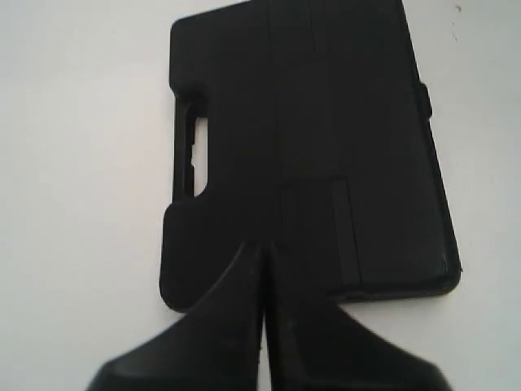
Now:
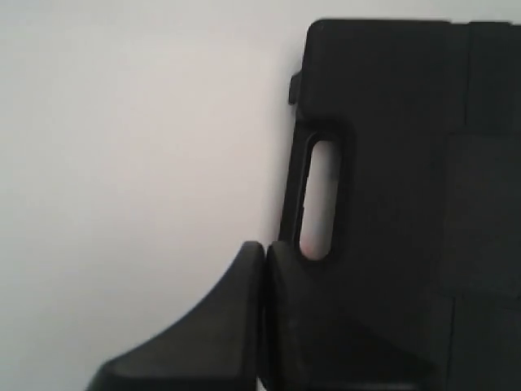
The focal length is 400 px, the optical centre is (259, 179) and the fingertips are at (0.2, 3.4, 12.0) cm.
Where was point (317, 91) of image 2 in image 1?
[181, 69]
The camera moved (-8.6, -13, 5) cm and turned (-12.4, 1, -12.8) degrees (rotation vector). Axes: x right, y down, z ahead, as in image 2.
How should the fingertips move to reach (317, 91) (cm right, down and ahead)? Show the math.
Same point in image 1: (181, 69)
Lens distortion: small
With the camera's turn undone = (181, 69) rotated by (12.4, -1, 12.8) degrees = (205, -49)
Shift in y = -49 - 91 = -140 px
Pixels from centre = -49 - 179 = -228 px
Depth = (focal length * move down - pixels from centre * move ahead) / shift = (400 * (-13) - (-228) * 5) / (-140) = (-5200 - (-1140)) / (-140) = -4060 / (-140) = 29.0 cm
Right of the camera = (x - centre x) * depth / focal length = (317 - 259) * 29.0 / 400 = 4.2 cm
Down from the camera = (y - centre y) * depth / focal length = (91 - 179) * 29.0 / 400 = -6.4 cm
Offset = (right, down, depth) - fingertips = (4.2, -6.4, 29.0) - (0.2, 3.4, 12.0) = (4.0, -9.8, 17.0) cm
Between the fingers? no
